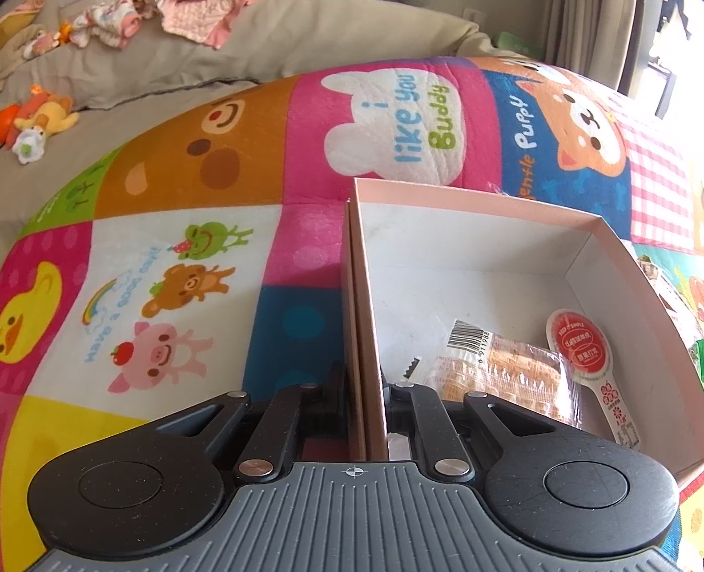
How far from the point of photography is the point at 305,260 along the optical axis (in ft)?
0.737

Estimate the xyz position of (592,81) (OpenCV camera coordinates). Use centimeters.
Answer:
(39.2, -33.7, 35.4)

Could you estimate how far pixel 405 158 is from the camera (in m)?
0.273

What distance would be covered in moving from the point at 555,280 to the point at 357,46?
0.808m

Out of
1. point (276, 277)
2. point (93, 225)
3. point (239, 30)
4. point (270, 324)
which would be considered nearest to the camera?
point (270, 324)

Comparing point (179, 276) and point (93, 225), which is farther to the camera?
point (93, 225)

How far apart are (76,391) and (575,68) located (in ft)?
3.425

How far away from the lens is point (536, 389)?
131 mm

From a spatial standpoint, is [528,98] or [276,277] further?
[528,98]

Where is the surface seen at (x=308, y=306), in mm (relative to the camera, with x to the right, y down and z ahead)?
(-26, 12, 198)

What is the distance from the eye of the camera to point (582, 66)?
540mm

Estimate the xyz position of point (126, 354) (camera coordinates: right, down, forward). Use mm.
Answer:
(-143, 42, 171)

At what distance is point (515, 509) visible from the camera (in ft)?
0.145

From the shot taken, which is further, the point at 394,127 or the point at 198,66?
the point at 198,66

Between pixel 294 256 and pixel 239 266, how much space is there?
1.54 inches

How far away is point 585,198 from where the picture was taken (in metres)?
0.285

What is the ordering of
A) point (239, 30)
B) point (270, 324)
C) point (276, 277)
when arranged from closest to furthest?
1. point (270, 324)
2. point (276, 277)
3. point (239, 30)

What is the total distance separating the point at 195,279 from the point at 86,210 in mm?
182

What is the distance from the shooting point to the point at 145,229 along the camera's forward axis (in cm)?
25.6

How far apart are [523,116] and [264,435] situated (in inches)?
13.89

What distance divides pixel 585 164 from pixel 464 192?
22.8 centimetres

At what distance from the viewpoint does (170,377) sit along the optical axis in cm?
16.0

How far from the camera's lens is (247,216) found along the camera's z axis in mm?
266
